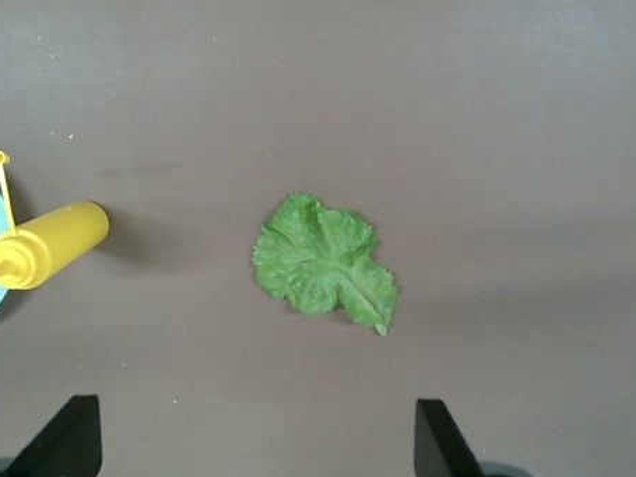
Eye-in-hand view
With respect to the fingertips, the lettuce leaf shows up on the right side of the frame.
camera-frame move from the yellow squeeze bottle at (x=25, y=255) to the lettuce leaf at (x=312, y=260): 214mm right, 16mm down and 144mm forward
